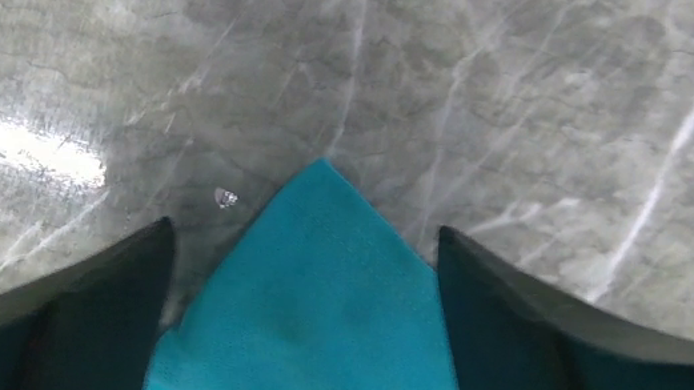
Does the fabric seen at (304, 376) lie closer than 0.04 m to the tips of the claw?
No
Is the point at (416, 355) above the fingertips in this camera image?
No
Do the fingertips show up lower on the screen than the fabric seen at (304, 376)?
No
